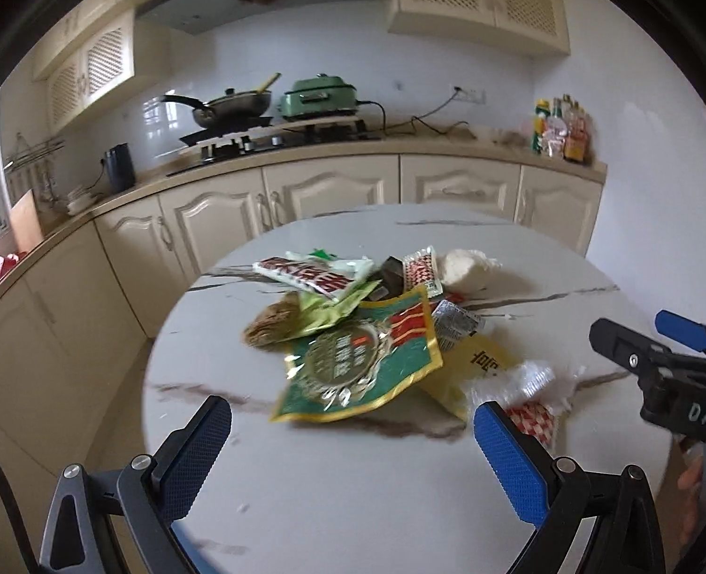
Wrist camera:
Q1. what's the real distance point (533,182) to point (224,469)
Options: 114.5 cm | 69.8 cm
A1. 114.5 cm

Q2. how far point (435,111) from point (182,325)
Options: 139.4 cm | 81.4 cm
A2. 139.4 cm

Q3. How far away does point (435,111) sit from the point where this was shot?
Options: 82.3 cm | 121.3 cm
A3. 121.3 cm

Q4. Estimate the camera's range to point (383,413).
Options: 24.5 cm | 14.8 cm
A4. 24.5 cm

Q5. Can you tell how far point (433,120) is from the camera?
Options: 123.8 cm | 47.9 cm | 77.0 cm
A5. 123.8 cm

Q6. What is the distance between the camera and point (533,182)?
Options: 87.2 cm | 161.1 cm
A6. 87.2 cm

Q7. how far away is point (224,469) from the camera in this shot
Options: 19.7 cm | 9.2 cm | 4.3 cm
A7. 19.7 cm

